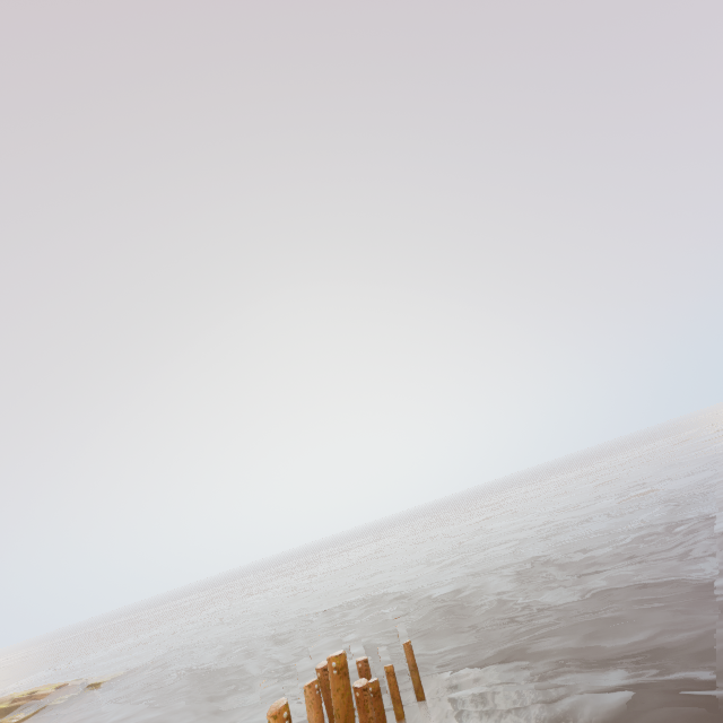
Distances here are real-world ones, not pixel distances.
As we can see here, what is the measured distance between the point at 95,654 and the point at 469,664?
195 ft

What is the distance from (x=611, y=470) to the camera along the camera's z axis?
189ft

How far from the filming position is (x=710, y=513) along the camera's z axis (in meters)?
17.1

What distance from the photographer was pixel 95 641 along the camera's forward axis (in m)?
70.3

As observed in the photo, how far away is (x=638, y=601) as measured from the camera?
1076cm

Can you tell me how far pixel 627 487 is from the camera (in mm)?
34000

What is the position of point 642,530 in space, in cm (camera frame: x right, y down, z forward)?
(1405, 845, 1809)

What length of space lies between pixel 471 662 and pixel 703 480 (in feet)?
83.0

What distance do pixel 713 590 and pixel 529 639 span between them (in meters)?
5.15

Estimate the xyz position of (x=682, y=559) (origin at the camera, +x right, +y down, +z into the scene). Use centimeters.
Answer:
(1131, 698, 1273)

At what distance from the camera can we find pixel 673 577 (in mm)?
11539

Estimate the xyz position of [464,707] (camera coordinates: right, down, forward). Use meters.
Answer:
(2.42, 8.10, 8.46)

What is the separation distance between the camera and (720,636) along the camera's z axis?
25.9 feet

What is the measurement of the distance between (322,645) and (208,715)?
17.6ft

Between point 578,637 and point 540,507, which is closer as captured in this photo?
point 578,637

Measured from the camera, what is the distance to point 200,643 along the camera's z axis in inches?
1132

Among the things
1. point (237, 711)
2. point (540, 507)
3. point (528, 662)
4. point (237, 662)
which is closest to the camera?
point (528, 662)

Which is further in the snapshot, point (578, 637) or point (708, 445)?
point (708, 445)

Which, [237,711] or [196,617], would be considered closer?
[237,711]

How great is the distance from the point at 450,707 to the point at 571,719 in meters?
2.92

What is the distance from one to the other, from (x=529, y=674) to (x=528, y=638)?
2.14m

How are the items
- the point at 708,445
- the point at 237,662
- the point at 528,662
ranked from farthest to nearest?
the point at 708,445 > the point at 237,662 > the point at 528,662

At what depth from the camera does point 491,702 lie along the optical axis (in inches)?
328
